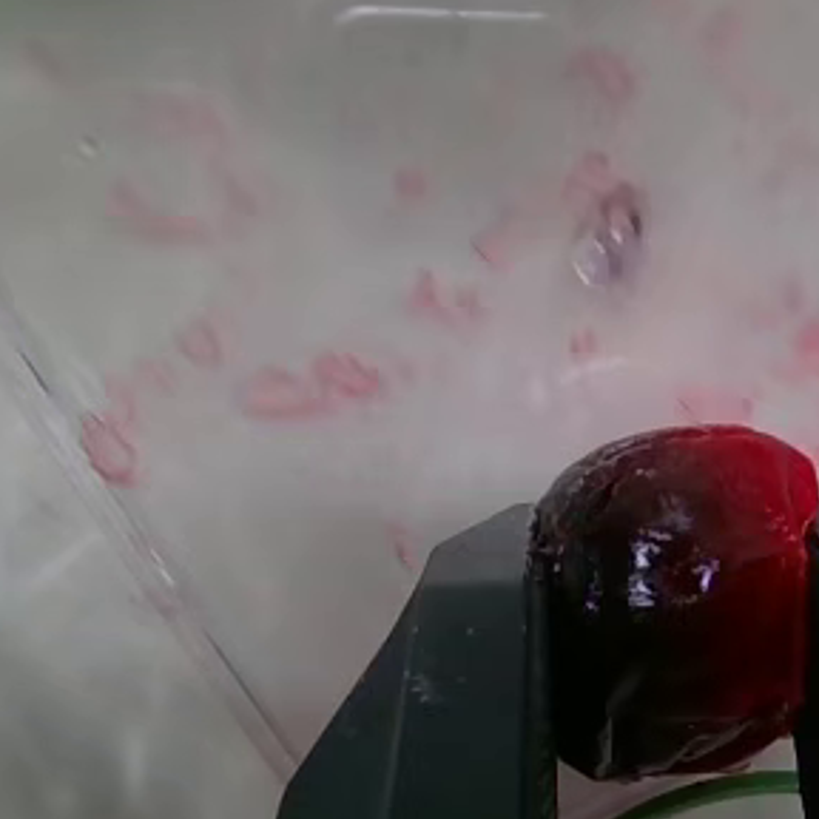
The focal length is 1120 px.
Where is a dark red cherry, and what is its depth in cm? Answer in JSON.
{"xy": [672, 595], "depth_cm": 8.1}
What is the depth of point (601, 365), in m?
0.11
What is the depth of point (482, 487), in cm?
10.7
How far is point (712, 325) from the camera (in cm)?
10.6
